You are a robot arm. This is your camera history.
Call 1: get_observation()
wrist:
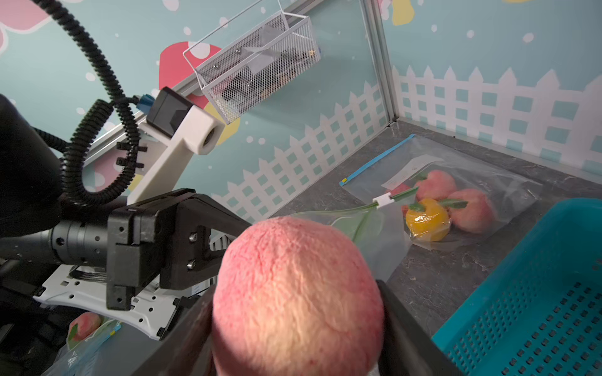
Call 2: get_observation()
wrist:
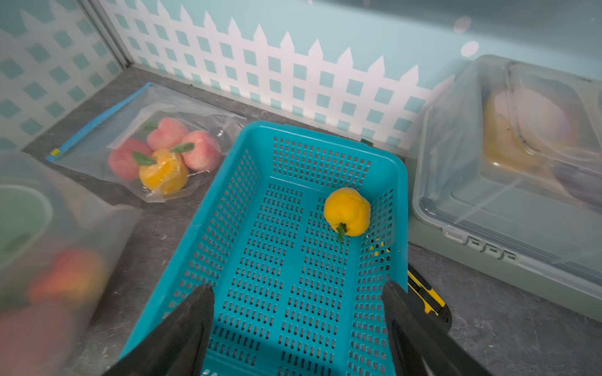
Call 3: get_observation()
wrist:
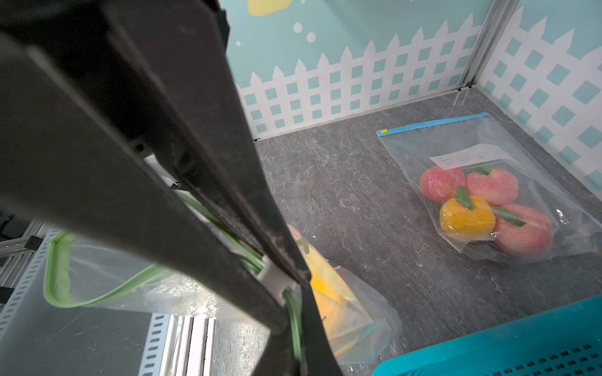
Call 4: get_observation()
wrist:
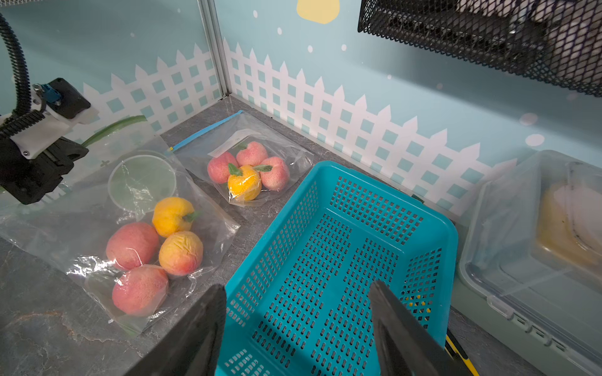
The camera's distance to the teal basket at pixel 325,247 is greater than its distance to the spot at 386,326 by 35.5 centimetres.
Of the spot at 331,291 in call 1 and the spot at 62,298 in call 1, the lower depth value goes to the spot at 331,291 in call 1.
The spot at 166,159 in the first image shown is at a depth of 17.6 centimetres.
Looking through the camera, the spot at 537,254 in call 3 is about 30.9 centimetres away.
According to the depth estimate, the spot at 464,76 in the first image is 53.4 centimetres from the camera.
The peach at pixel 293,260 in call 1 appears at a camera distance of 7.5 centimetres.
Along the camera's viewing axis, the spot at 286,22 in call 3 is 46.4 centimetres out.
